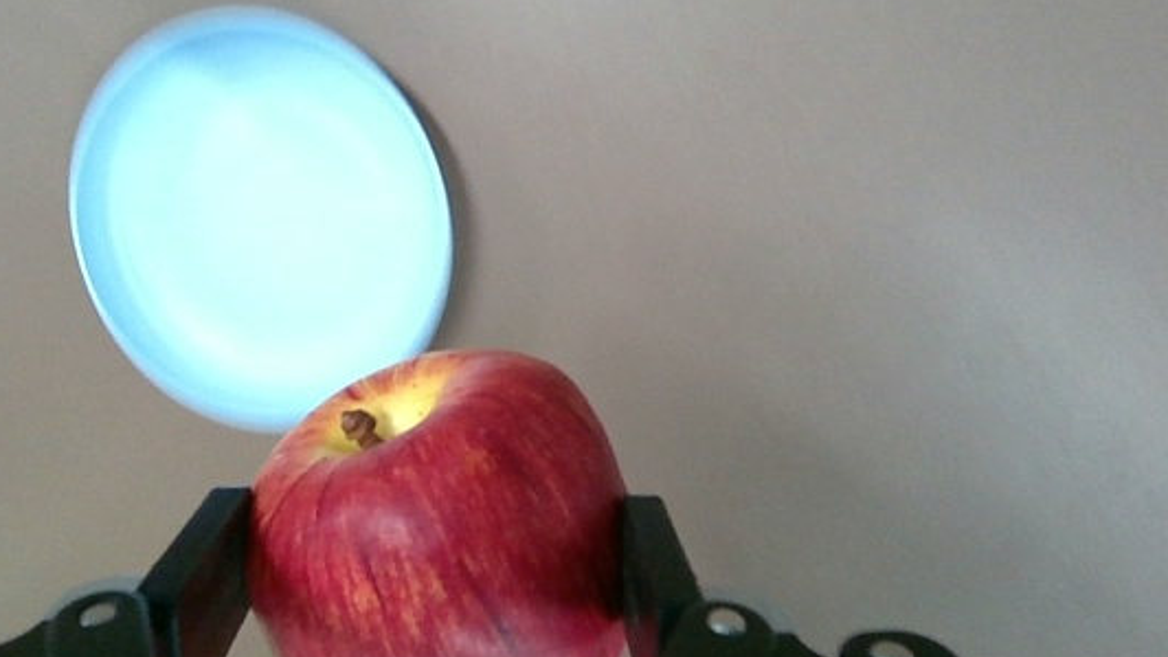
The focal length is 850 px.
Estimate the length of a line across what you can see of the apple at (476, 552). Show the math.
Actual size ≈ 6.0 cm
Opposite edges: (251, 552), (618, 552)
Size in the image = 618 - 251 = 367 px
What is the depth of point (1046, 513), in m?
0.38
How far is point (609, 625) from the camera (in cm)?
13.7
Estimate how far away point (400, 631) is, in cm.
12.3
